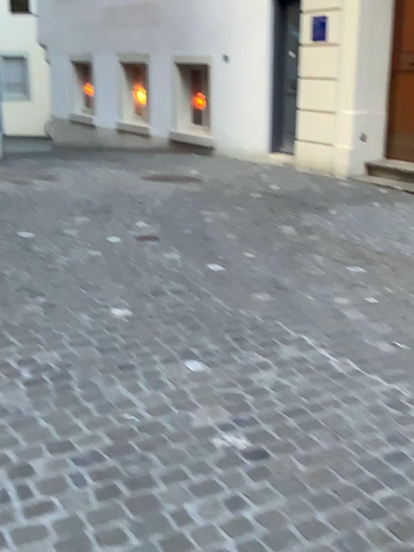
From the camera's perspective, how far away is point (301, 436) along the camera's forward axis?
8.64 ft

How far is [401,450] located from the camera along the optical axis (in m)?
2.61

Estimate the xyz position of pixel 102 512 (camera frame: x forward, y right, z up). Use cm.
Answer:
(216, -30, -67)

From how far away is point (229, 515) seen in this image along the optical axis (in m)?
2.16

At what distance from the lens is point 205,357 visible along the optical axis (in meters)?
3.27

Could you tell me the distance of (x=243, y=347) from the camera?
3426mm

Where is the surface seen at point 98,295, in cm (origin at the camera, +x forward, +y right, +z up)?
(393, -57, -10)

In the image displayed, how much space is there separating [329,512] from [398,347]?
1.53 metres

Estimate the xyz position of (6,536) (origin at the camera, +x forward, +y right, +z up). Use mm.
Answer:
(2028, -535, -694)

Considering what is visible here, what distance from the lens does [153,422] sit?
2676 mm

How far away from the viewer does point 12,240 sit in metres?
4.77

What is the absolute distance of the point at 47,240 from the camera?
15.9 feet

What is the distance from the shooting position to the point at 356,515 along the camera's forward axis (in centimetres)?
222
